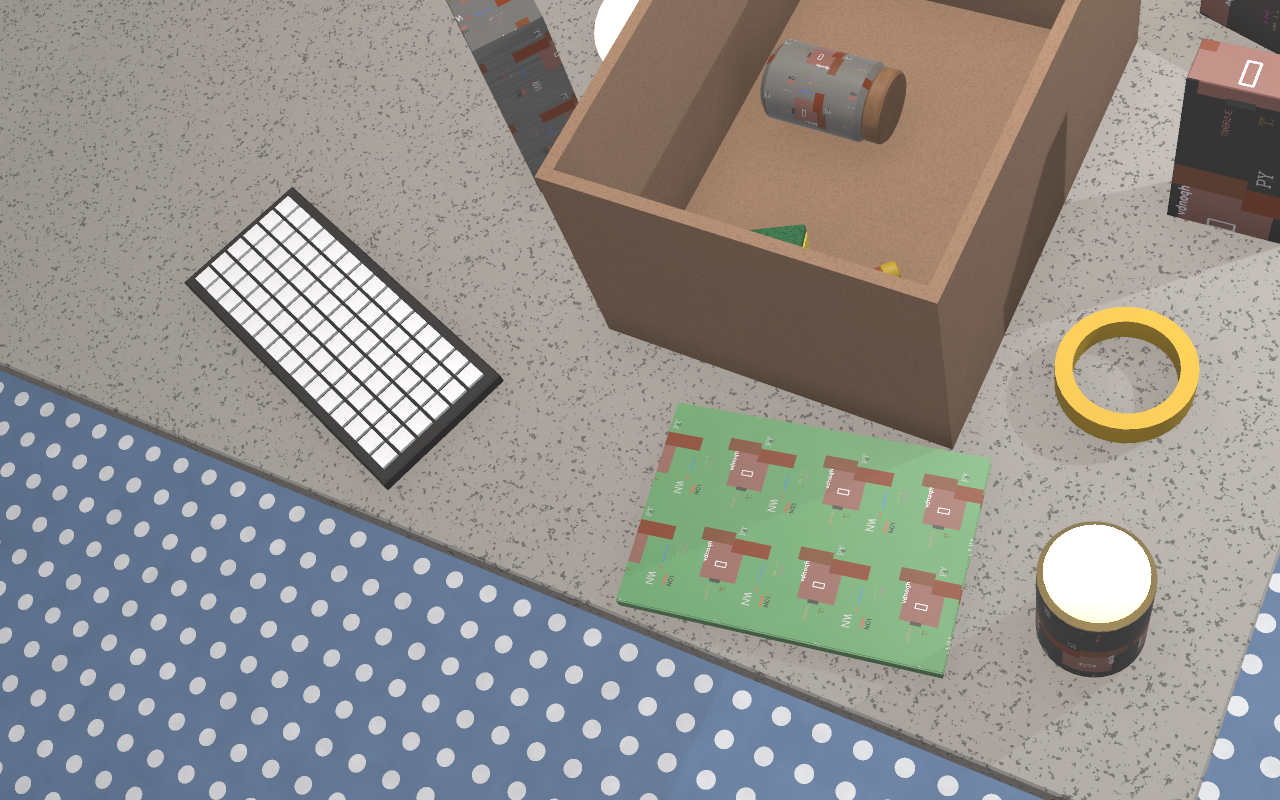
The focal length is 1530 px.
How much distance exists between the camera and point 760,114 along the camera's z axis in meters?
1.323

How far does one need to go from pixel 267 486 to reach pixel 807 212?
1204 millimetres

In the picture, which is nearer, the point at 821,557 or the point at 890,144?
the point at 821,557

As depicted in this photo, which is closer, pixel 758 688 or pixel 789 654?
pixel 789 654

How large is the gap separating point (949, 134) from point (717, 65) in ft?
0.660

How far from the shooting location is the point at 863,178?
4.168ft

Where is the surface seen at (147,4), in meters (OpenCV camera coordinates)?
(-0.502, -0.403, 1.560)

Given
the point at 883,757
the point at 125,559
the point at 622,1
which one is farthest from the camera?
the point at 125,559

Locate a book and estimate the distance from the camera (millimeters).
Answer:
(808, 537), 1131 millimeters

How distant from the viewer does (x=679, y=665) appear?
196.2 centimetres

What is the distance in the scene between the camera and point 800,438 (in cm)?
116.8

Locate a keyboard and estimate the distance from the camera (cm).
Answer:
(344, 336), 130.3 cm

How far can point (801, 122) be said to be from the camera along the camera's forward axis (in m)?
1.274

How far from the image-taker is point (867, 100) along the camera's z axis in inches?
48.49

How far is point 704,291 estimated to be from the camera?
1108 millimetres

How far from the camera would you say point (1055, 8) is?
127.0cm

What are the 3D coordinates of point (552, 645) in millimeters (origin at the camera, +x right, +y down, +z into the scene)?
(-115, 323, 2013)

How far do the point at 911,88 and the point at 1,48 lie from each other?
3.074 feet

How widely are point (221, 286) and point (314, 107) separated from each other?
209 millimetres
